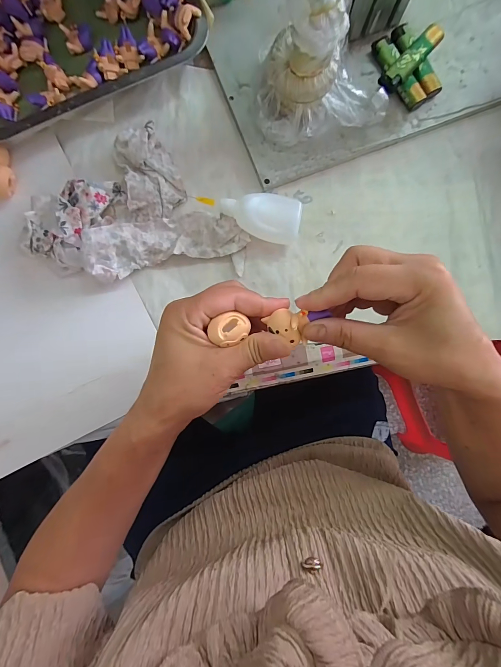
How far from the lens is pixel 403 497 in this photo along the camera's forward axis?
297 millimetres

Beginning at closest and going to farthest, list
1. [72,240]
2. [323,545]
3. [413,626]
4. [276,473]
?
[413,626] < [323,545] < [72,240] < [276,473]

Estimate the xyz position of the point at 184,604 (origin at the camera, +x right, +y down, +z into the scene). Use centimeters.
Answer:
(-4.1, 16.7, 19.9)

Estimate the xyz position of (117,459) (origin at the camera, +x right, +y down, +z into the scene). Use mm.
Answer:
(-96, 91, 232)

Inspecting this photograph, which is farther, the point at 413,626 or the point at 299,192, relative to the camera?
the point at 299,192

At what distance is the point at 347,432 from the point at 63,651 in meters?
0.340

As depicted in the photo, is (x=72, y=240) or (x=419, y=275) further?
(x=72, y=240)

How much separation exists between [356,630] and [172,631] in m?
0.103

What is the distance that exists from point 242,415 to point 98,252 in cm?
35.8

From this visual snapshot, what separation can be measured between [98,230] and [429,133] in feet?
1.198

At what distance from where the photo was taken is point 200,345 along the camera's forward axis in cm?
21.9

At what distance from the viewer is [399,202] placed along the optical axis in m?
0.333

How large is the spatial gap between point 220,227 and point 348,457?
0.306 meters

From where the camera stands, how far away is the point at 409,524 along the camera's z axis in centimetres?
27.1

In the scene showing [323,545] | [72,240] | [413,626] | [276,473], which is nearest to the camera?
[413,626]

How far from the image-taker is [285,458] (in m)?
0.369

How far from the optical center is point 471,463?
282mm

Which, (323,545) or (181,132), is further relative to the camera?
(181,132)

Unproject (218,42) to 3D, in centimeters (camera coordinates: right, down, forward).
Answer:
(-3.5, -31.2, 32.9)

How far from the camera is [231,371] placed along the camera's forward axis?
0.217 meters

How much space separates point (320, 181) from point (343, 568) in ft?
1.142

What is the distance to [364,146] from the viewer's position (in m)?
0.327

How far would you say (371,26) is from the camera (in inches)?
12.61
